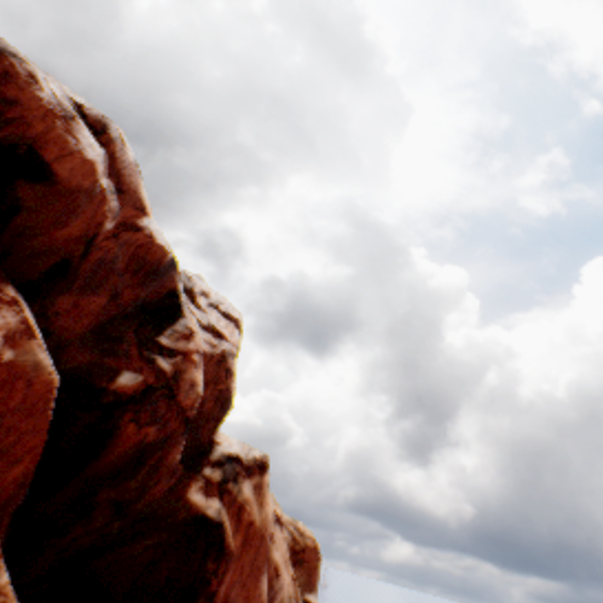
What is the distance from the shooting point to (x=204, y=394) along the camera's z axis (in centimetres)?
1429

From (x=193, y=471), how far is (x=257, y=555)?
226 centimetres

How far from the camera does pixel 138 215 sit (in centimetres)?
1121

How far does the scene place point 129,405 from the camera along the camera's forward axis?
11284mm

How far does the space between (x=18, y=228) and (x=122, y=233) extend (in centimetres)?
195

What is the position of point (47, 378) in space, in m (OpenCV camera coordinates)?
(-2.57, 0.77, 8.50)

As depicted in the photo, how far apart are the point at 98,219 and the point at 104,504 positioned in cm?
444

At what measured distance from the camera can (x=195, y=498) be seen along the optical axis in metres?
12.7

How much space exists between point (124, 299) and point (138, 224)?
1.26m

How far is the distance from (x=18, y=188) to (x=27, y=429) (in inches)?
106

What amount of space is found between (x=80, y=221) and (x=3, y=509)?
3400 mm

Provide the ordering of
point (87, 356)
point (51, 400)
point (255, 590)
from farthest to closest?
1. point (255, 590)
2. point (87, 356)
3. point (51, 400)

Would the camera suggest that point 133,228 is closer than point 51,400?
No

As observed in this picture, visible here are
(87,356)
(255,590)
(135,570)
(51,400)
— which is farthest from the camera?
(255,590)

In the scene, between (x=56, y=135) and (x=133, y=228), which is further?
(x=133, y=228)

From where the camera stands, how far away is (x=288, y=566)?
18.5 metres

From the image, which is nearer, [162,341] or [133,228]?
[133,228]

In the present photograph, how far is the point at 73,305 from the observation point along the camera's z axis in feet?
35.5

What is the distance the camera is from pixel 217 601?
12874 mm

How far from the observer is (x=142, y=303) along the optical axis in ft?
42.3

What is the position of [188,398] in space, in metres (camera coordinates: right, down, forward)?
(-1.67, 1.55, 12.67)

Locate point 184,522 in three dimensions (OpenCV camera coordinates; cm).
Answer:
(-167, 347, 1240)

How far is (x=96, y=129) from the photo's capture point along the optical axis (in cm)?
1002
